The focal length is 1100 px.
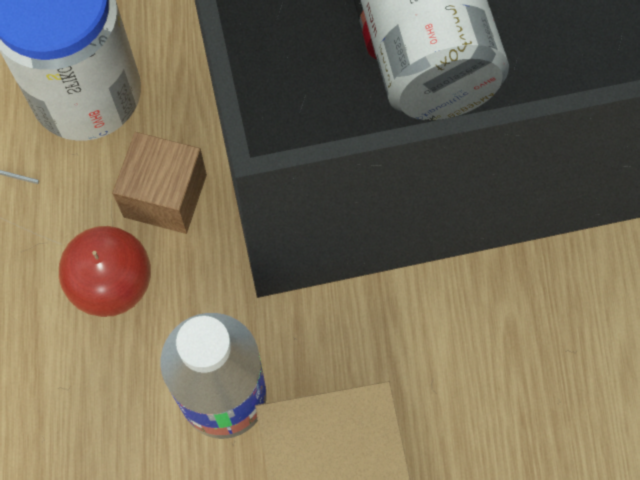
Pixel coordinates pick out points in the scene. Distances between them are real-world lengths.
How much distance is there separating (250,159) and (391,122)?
0.880 ft

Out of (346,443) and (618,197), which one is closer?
(346,443)

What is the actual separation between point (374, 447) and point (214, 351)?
14.0 centimetres

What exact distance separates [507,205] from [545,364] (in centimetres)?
12.8

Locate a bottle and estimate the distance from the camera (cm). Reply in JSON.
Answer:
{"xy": [214, 374], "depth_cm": 64.0}

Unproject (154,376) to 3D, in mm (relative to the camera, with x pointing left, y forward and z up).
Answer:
(116, 770, -96)

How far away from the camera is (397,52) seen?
696 millimetres

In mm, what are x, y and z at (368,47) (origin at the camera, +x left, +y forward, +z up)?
(-36, 821, 144)

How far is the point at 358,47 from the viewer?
0.857 meters

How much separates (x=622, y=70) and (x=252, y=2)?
0.965 ft

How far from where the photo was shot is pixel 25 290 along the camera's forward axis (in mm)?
791

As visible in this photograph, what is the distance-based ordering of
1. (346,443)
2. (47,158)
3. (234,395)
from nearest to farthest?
(234,395) → (346,443) → (47,158)

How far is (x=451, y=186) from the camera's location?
26.20 inches

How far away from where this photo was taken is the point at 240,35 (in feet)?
2.821

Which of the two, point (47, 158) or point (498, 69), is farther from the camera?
point (47, 158)

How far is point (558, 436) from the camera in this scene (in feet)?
2.483

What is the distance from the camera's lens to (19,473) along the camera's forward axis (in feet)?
2.451

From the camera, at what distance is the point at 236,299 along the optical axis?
0.790 m
